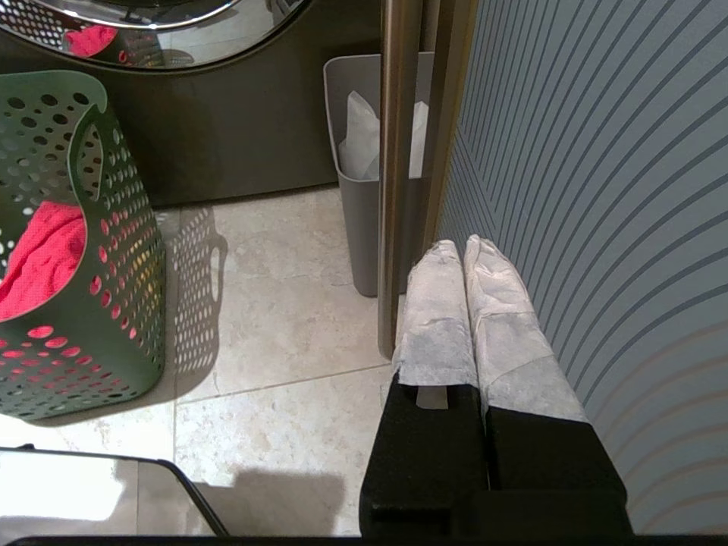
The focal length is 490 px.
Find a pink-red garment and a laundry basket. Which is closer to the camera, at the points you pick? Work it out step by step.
Pink-red garment: pixel (90, 39), depth ≈ 63.3 cm
Laundry basket: pixel (29, 145), depth ≈ 70.2 cm
Comparison: 63.3 < 70.2
Closer to the camera: pink-red garment
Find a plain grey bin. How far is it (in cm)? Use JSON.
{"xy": [353, 70], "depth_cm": 72.6}
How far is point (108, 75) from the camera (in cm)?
67.5
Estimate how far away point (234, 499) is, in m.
0.657
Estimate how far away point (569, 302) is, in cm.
29.6
